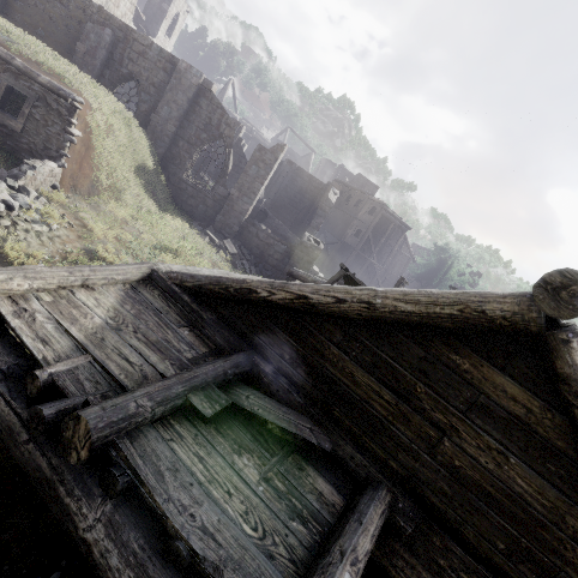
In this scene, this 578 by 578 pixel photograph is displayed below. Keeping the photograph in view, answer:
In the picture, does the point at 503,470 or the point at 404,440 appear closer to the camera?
the point at 503,470

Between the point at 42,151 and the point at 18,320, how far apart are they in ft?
38.5

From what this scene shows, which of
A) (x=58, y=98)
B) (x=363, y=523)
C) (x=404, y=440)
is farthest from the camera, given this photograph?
(x=58, y=98)

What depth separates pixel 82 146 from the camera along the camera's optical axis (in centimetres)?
1376

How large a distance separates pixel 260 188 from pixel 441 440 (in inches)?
747

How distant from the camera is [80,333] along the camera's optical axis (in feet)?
13.7

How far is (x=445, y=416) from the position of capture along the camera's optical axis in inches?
156

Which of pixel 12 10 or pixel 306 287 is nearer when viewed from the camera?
pixel 306 287

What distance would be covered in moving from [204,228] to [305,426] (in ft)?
60.4

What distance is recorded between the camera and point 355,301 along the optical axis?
428cm

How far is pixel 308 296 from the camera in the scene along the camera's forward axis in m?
4.59

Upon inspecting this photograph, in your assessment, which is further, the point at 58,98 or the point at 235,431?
the point at 58,98

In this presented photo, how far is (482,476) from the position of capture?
379 centimetres

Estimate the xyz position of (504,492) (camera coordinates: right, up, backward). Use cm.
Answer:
(215, -203, -370)

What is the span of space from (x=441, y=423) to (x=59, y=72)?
53.6ft

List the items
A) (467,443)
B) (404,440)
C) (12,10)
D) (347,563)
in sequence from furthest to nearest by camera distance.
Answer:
(12,10) > (404,440) > (467,443) > (347,563)

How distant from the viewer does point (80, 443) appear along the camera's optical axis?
10.3 ft

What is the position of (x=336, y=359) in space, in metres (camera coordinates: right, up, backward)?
(0.57, -0.85, -4.57)

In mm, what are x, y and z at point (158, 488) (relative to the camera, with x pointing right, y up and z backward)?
(-1048, -1617, -3064)

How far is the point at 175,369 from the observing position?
14.0 feet

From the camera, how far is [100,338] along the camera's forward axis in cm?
424

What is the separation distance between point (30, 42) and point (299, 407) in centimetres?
1656

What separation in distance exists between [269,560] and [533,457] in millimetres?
2632
